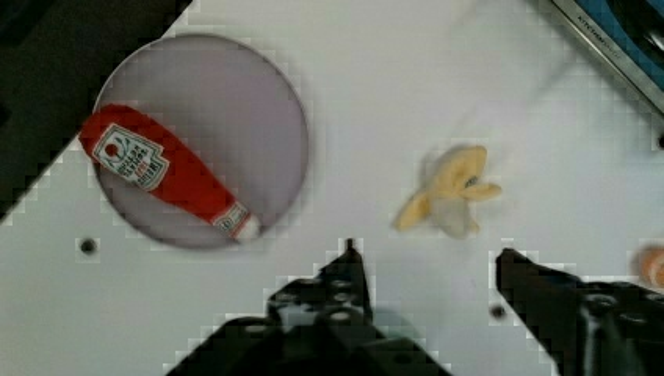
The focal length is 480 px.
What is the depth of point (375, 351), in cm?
8.7
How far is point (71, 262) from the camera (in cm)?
55.8
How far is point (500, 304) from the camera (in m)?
0.560
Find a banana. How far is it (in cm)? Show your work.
Position in the image: (450, 191)
Endpoints: (435, 226), (485, 149)
Span in pixels = sqrt((485 - 435)^2 + (226 - 149)^2) = 92 px
True span: about 10.7 cm
Distance = focal length * true span / span in pixels = 480 * 10.7 / 92 = 55.8 cm
